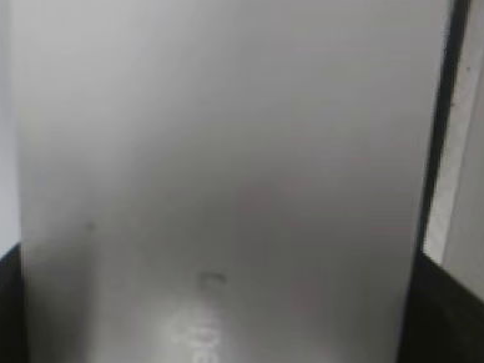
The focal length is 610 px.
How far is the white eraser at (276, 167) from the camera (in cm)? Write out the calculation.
True span ~ 6.0 cm
Edges: (19, 167), (425, 167)
Span in pixels = 425 - 19 = 406 px
Distance = focal length * true span / span in pixels = 610 * 6.0 / 406 = 9.0 cm
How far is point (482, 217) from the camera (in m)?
0.150
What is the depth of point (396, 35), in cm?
8.5
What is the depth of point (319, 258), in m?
0.092
